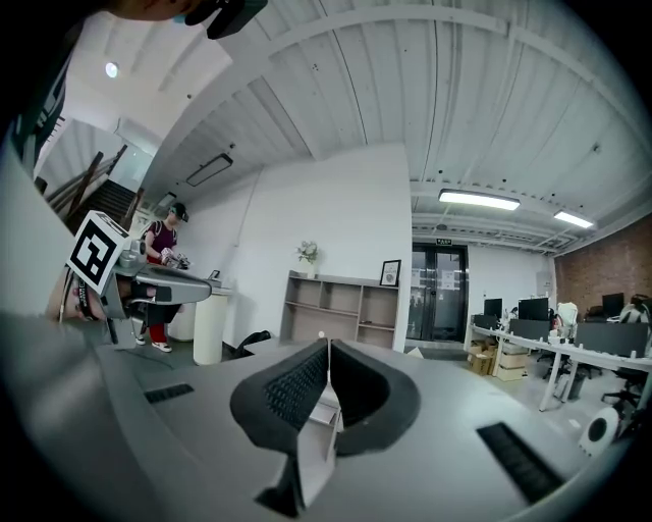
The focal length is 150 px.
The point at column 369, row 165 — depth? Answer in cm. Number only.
147.6

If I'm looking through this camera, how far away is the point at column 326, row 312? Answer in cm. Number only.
125.0

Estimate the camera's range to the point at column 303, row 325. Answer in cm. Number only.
129.1

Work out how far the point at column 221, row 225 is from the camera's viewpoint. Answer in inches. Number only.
83.4

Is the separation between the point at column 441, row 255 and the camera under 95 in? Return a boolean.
false

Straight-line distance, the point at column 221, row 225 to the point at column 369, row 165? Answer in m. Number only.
2.275

